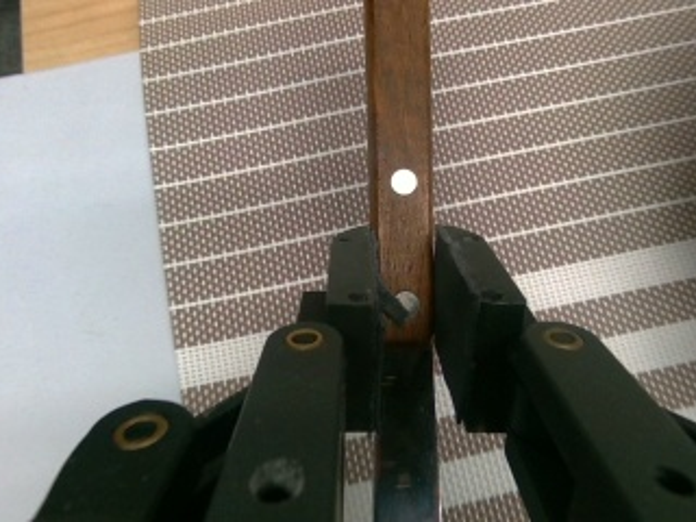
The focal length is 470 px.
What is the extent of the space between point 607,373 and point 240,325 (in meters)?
0.100

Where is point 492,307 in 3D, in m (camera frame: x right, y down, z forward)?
(0.023, 0.007, 0.074)

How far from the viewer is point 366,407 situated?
7.7 cm

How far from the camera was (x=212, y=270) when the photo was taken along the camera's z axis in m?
0.142

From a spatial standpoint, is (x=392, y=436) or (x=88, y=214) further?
(x=88, y=214)

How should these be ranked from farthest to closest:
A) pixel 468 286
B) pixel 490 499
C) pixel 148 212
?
1. pixel 148 212
2. pixel 490 499
3. pixel 468 286

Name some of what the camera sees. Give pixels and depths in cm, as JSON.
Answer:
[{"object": "striped placemat", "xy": [266, 185], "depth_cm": 14.7}, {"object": "wooden-handled utensil", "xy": [401, 131], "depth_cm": 9.6}]

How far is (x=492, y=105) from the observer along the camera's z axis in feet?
0.489

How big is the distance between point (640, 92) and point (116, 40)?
7.35 inches

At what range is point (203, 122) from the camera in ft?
0.502

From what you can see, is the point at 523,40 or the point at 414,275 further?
the point at 523,40

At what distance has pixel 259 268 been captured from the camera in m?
0.141

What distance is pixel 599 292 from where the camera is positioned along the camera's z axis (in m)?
0.134

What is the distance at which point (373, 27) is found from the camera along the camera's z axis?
99 mm

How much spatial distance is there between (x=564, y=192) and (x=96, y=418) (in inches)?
5.98

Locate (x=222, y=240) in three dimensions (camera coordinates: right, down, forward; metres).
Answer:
(-0.038, -0.006, 0.144)

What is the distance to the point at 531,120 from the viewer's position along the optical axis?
0.147m

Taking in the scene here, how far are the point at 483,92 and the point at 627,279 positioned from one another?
0.072 meters
